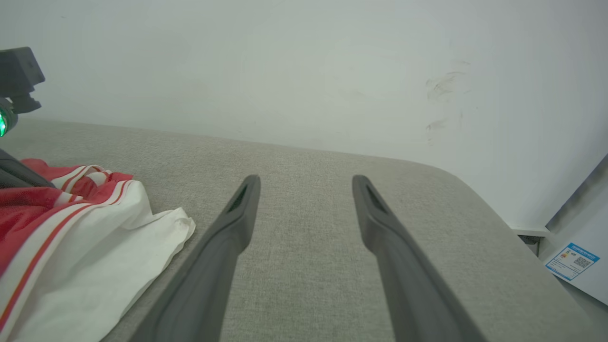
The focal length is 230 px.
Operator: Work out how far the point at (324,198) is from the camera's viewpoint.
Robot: 289 mm
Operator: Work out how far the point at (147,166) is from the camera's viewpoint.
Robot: 295 mm
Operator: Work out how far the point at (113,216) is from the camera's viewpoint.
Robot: 183 mm
